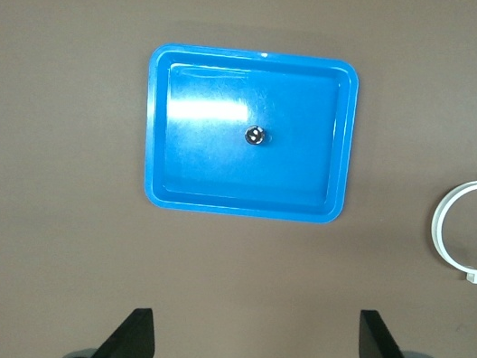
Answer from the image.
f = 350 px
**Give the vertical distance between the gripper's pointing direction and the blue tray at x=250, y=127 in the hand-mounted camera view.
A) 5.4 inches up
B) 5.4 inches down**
A)

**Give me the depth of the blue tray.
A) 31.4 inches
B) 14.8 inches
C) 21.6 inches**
C)

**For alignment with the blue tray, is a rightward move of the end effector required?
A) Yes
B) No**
B)

